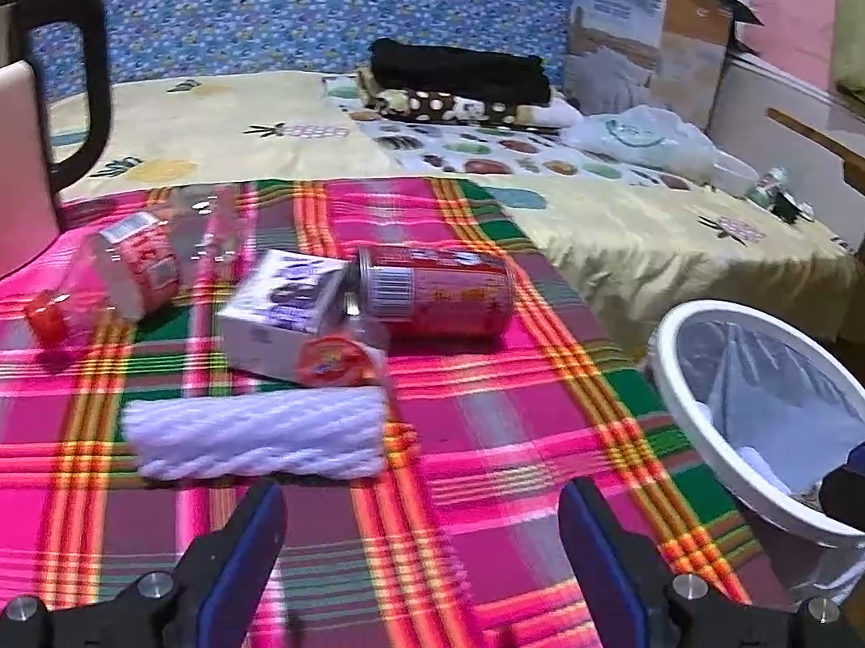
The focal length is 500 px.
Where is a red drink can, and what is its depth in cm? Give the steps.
Position in the image: (441, 291)
Endpoints: (364, 294), (513, 294)
Apparent size = 513 − 364 = 149 px
Physical size ≈ 8.2 cm
Depth = focal length × physical size / apparent size = 500 × 8.2 / 149 = 27.5 cm
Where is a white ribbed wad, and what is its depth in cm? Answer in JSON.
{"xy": [258, 440], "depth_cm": 19.7}
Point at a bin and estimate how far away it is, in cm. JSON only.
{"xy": [763, 412], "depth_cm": 39.8}
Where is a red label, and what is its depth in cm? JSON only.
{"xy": [129, 276], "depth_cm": 23.8}
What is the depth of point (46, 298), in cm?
21.3
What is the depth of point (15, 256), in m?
0.290
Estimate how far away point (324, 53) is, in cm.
119.2
